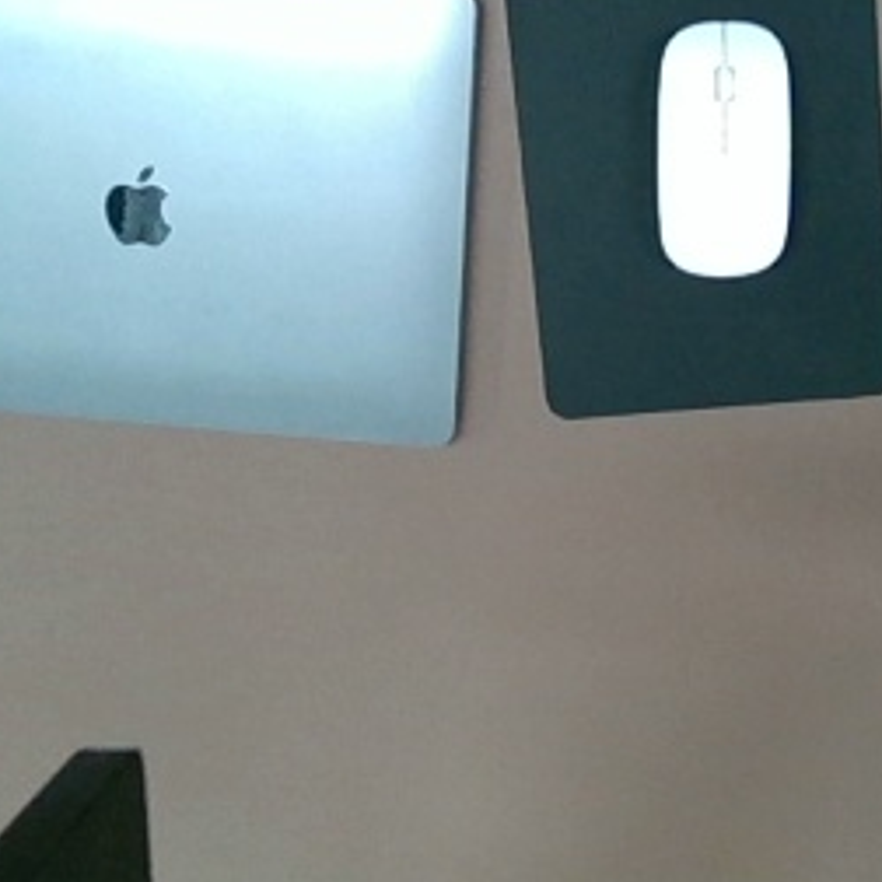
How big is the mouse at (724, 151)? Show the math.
True size ≈ 11.2 cm
Edge pixels: (724, 22), (724, 278)
Size in the image = 278 - 22 = 256 px
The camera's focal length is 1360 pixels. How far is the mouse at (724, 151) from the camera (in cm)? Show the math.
Depth = focal length · true size / size in the image = 1360 · 11.2 / 256 = 59.5 cm
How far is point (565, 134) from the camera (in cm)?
61.6
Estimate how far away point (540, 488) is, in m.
0.648
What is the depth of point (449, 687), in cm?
66.8
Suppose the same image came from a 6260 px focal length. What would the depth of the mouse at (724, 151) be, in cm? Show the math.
Depth = focal length · true size / size in the image = 6260 · 11.2 / 256 = 273.9 cm
